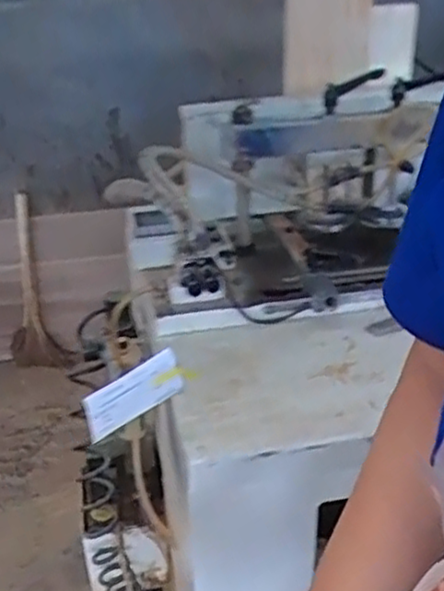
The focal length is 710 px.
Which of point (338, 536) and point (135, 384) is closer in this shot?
point (338, 536)

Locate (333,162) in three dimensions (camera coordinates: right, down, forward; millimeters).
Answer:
(160, -191, 1050)

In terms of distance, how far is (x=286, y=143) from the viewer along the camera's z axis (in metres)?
1.116

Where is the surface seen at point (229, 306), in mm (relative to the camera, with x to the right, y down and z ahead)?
(10, 15, 958)

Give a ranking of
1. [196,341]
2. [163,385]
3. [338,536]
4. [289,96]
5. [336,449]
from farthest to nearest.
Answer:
[289,96], [196,341], [163,385], [336,449], [338,536]

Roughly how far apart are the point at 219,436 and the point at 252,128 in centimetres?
53.6

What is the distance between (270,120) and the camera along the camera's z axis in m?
1.101

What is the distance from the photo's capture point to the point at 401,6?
116.1cm

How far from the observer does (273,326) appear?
0.947 metres

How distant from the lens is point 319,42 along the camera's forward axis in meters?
1.133

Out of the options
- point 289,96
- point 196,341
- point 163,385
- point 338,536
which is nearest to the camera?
point 338,536

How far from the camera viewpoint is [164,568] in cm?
122.1

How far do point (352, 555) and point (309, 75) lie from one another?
88.5 centimetres

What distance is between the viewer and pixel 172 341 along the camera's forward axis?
90.0 centimetres

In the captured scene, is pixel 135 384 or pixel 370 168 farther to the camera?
pixel 370 168

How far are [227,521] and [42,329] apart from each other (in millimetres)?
2106

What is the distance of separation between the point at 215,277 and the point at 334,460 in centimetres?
31.2

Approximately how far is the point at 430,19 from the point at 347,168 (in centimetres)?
32.5

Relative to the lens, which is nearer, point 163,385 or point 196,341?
point 163,385

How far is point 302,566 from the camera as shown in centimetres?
81.0

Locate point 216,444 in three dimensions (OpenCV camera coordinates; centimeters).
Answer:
(-0.5, 14.8, 69.9)

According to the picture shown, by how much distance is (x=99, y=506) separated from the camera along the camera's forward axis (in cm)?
112.8

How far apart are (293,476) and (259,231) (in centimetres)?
56.5
